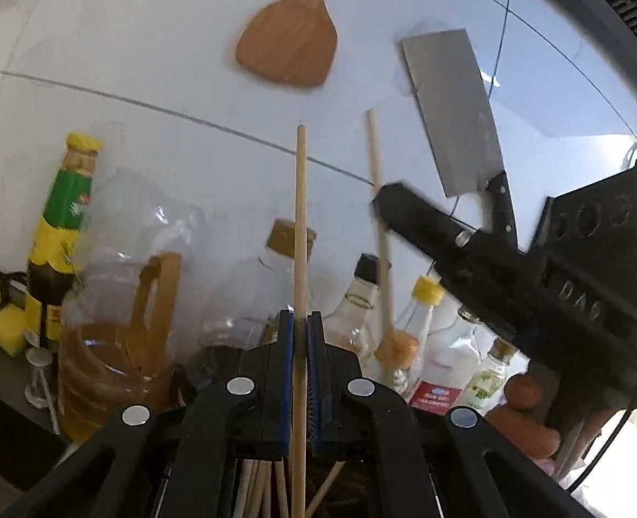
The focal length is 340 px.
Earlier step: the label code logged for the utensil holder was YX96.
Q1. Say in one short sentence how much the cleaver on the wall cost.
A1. The photo doesn't show the cleaver's price, so I can't tell.

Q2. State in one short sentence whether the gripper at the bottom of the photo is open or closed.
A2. The gripper is closed around a thin wooden stick.

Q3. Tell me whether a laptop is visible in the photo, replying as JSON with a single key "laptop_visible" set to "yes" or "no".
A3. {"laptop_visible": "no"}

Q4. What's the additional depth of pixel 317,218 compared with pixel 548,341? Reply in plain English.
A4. That's about 8.7 inches.

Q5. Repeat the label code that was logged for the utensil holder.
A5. The code was YX96.

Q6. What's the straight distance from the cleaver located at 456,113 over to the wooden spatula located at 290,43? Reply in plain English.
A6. Straight line: 7.4 inches.

